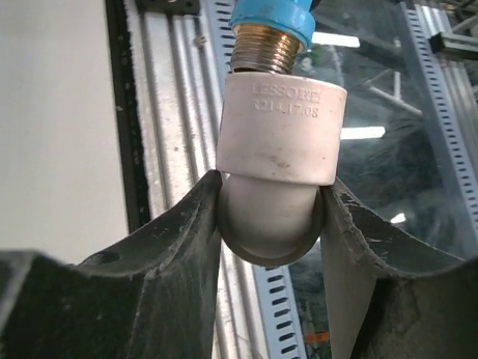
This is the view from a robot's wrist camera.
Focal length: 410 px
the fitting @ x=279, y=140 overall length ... 57 millimeters.
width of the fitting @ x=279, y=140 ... 35 millimeters.
